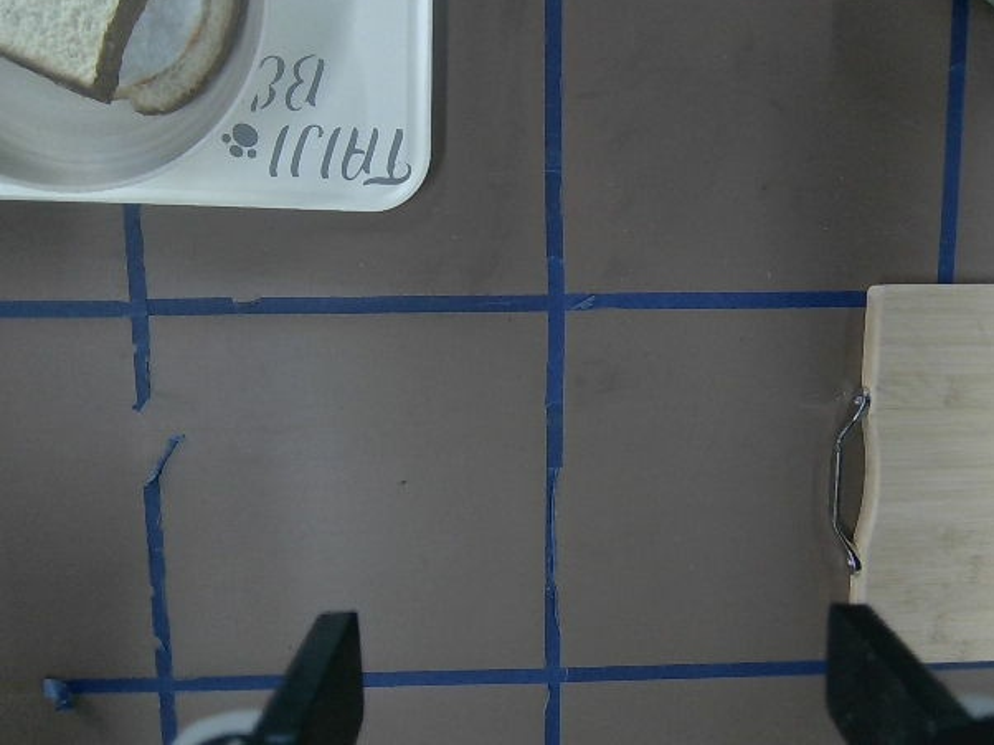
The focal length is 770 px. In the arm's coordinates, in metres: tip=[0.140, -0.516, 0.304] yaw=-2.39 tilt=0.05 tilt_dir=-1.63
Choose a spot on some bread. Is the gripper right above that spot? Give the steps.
Bread: pixel (71, 5)
Going straight down, the gripper lands at: (534, 407)
Offset right in the picture ≈ -0.194 m
Offset up in the picture ≈ 0.194 m
Picture right, in the arm's axes = (cos(yaw), sin(yaw)) = (cos(-2.39), sin(-2.39)) = (-0.731, -0.683)
Picture up, in the arm's axes = (-sin(yaw), cos(yaw)) = (0.683, -0.731)
Move = offset right × picture right + offset up × picture up = -0.194 × (-0.731, -0.683) + 0.194 × (0.683, -0.731) = (0.274, -0.009) m
New position = tip + move = (0.140, -0.516) + (0.274, -0.009) = (0.414, -0.525) m
Distance to move = √(0.274² + (-0.009)²) = 0.274 m
Lined up (within 0.02 m)? 0.274 ≥ 0.02, so no
